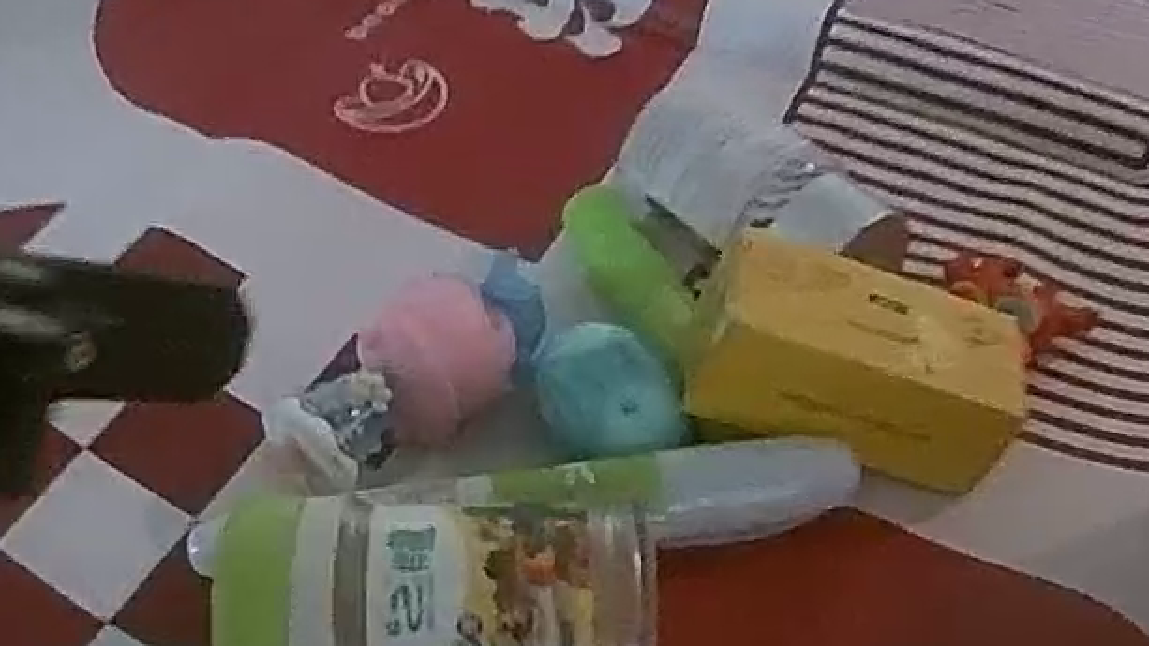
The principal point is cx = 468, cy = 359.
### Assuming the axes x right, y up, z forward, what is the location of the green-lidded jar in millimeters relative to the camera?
(-11, -48, 246)

